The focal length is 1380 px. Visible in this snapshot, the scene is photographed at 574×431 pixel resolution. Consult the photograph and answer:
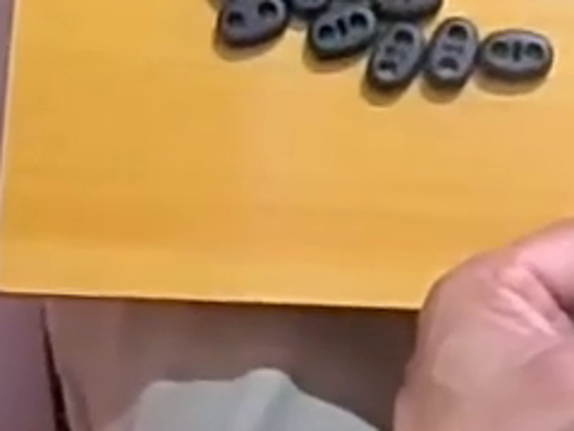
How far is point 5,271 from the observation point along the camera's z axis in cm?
42.3

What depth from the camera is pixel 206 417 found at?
0.43 m

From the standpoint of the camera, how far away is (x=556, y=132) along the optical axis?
413 mm

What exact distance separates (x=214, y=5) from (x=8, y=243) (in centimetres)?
9.6

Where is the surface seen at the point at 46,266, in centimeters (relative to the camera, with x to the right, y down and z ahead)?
(-7.3, 1.6, 42.3)

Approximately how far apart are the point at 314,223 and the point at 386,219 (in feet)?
0.07

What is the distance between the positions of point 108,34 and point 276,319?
101 mm

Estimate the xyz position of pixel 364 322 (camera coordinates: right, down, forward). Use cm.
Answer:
(2.4, 3.3, 42.9)

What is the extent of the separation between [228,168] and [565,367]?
0.14m

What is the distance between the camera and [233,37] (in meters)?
0.42

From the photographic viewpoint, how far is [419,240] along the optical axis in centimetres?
42.0

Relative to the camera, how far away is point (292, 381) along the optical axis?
43.1cm

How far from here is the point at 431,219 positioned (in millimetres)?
420

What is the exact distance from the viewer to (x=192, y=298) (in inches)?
16.66

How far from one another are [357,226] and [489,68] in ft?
0.20

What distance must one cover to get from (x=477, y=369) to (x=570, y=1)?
0.433ft

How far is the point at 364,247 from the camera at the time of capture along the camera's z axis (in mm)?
422

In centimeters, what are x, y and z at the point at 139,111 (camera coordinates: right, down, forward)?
(-4.5, -3.2, 42.4)
